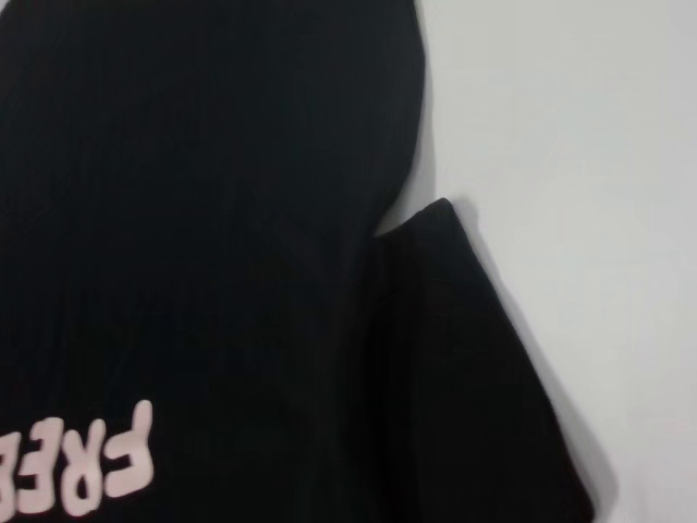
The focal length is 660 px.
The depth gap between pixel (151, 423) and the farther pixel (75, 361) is 0.06 m.
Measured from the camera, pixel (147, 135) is 0.45 m away.
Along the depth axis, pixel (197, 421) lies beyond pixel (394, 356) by 0.05 m.
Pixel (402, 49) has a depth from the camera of 0.35 m.
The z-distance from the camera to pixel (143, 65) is 0.49 m.
